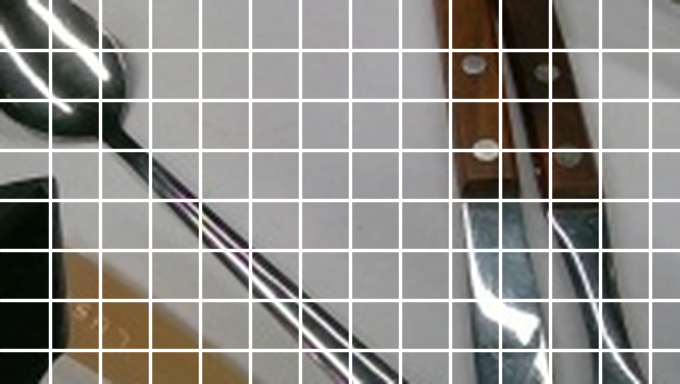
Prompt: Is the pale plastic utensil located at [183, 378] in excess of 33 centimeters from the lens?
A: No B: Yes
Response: A

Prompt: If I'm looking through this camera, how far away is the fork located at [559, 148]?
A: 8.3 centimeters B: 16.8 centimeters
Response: B

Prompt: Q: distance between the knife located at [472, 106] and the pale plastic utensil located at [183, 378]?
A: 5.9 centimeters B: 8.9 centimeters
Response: B

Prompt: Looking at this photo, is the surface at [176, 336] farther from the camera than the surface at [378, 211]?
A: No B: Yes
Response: A

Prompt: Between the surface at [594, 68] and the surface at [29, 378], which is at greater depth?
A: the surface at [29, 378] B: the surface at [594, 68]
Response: B

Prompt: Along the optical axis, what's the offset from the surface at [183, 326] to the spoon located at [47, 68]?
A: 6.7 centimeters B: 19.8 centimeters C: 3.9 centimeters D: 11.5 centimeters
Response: C

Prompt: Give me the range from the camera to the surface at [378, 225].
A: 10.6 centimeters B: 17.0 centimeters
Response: B

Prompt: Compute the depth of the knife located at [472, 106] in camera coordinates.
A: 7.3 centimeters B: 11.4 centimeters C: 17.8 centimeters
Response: C

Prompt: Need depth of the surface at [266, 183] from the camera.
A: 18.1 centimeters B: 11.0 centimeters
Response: A

